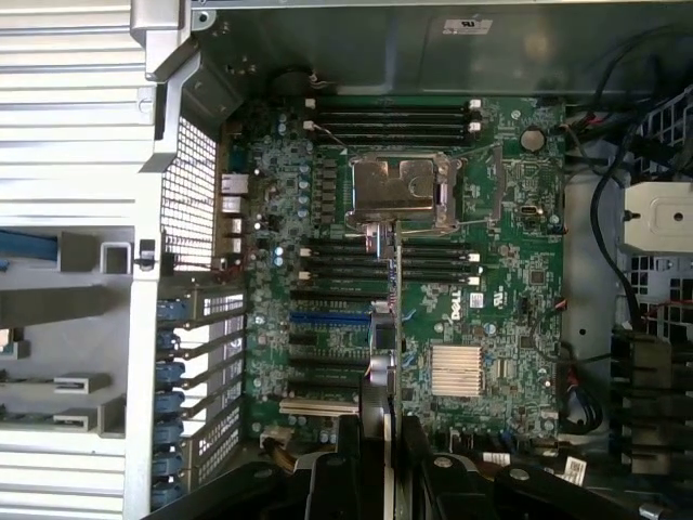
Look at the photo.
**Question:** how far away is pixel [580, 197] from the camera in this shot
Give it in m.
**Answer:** About 0.379 meters

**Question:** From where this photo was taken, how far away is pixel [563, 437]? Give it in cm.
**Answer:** About 38.0 centimeters

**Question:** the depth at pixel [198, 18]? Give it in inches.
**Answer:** About 10.1 inches

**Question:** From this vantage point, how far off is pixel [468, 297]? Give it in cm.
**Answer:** About 38.3 centimeters

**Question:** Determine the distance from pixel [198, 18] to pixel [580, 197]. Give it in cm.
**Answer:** About 33.6 centimeters

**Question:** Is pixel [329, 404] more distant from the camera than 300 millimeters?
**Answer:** Yes

